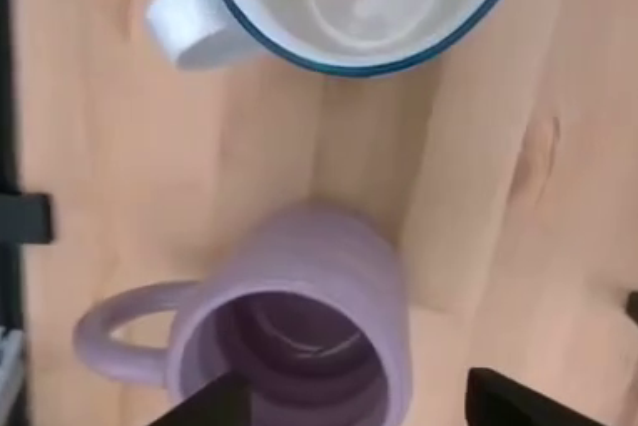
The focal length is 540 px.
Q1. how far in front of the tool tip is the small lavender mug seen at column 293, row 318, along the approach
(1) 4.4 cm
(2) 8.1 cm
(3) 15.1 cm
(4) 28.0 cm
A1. (3)

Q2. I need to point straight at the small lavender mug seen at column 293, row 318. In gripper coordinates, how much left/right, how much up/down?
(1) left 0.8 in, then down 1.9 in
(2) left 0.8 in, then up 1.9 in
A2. (1)

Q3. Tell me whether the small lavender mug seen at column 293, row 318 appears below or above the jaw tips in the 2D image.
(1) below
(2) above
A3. (2)

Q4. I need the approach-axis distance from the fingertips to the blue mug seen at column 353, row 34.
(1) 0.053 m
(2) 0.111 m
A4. (1)

